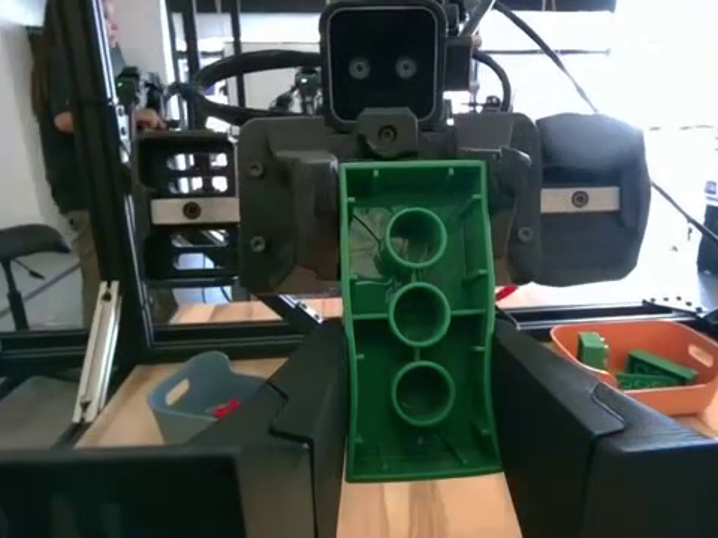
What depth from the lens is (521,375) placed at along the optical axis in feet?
0.265

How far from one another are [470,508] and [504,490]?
0.115ft

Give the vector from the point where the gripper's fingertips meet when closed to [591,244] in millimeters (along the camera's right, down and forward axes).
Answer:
(70, -27, 68)

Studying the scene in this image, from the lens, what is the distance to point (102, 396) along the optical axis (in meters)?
0.503

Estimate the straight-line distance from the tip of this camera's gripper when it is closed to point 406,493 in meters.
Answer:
0.312

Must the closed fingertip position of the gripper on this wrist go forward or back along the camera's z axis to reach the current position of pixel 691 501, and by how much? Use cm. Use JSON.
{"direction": "back", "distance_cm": 6.5}

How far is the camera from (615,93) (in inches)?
145.31

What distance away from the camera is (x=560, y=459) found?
0.069 meters

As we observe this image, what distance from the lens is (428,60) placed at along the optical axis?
0.614ft

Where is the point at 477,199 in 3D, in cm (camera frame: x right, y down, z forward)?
(2.6, -1.5, 10.4)

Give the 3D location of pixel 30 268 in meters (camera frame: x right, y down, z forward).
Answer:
(-1.836, -0.005, 2.804)

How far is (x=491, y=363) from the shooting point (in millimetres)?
95

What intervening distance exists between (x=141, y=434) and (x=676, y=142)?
4.301m

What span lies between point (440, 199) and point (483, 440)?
0.051 metres

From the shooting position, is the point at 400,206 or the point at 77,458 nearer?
the point at 77,458

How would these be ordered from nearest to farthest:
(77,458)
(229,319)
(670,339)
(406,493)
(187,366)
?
(77,458) < (406,493) < (187,366) < (670,339) < (229,319)

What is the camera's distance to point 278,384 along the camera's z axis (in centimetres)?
7.6

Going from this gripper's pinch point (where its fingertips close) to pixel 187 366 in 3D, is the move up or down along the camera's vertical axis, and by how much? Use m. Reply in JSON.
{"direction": "down", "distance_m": 0.074}

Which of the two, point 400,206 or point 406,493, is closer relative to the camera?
point 400,206

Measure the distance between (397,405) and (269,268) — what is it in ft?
0.252

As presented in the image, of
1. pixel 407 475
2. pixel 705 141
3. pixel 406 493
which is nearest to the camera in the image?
pixel 407 475

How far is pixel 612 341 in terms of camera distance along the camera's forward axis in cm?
51.6

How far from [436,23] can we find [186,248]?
12.6 centimetres

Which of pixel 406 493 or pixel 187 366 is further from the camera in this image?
pixel 187 366

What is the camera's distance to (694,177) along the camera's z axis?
367.1 centimetres

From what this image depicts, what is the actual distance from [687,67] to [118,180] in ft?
14.032

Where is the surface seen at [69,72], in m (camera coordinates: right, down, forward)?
(-0.288, -0.196, 0.495)
